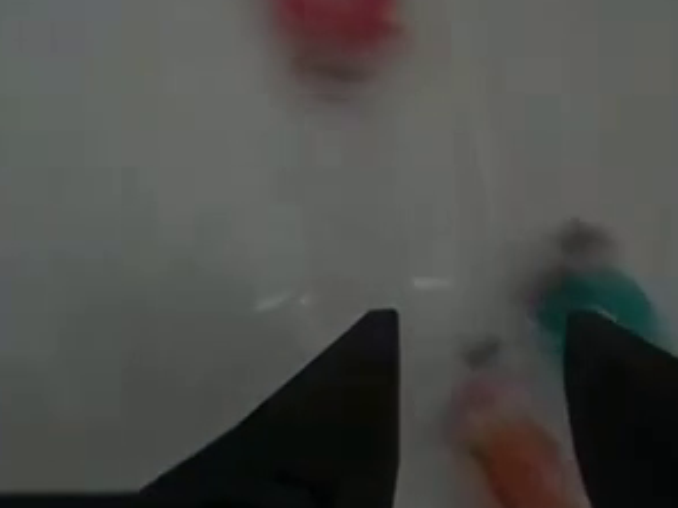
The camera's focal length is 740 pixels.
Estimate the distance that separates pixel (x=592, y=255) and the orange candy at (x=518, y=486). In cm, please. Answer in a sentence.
It's about 5.6 cm.

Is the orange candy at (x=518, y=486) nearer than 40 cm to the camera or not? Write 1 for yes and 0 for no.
1

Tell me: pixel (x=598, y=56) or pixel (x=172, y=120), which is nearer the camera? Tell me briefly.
Should be pixel (x=172, y=120).

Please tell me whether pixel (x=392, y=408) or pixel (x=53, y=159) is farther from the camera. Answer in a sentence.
That would be pixel (x=53, y=159).

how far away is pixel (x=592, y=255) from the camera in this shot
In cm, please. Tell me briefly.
Looks like 17.4 cm.

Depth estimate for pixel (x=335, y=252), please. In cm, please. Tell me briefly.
16.1 cm.

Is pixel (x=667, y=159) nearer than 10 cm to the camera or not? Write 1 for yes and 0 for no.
0

